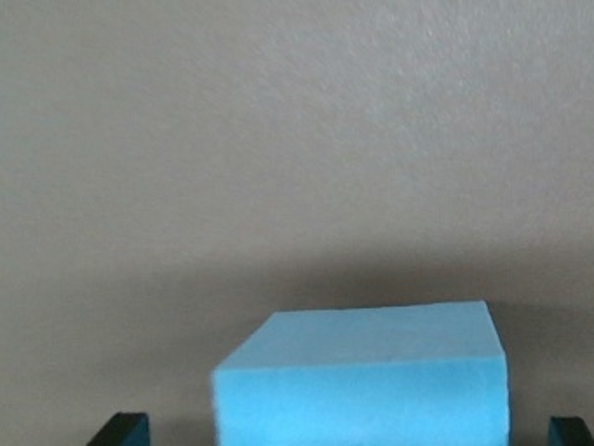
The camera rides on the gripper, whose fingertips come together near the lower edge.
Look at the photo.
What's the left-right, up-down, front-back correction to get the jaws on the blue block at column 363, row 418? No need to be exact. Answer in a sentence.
Head 0 cm to the right, 2 cm up and 3 cm back.
